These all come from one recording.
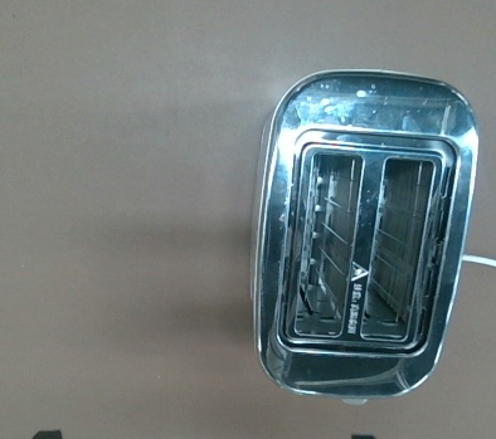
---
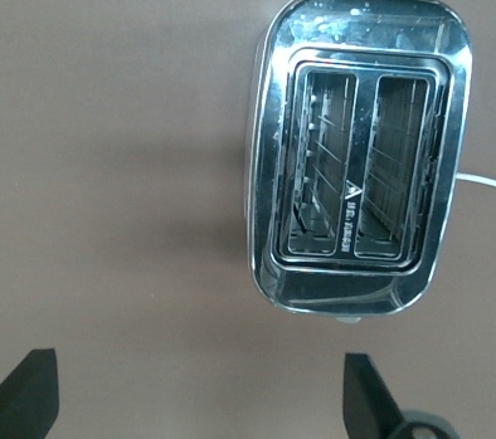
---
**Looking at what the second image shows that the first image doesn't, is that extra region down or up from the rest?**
down

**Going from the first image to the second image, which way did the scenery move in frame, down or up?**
up

